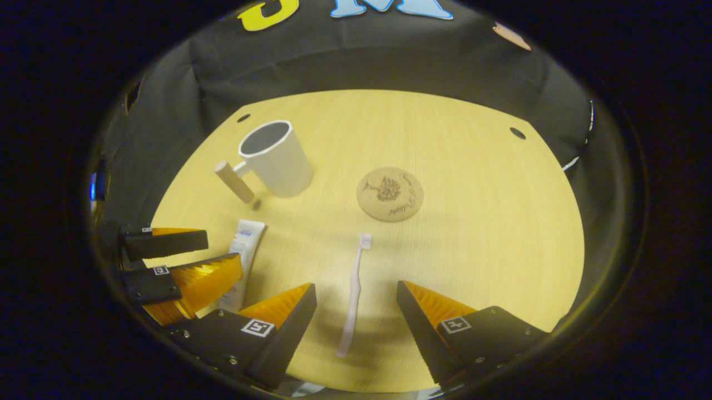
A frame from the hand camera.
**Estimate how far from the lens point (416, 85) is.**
The depth is 16 in.

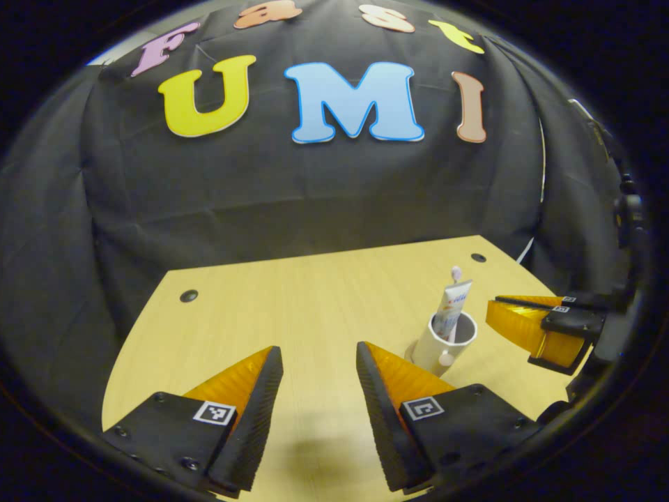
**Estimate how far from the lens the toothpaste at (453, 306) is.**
The depth is 10 in.

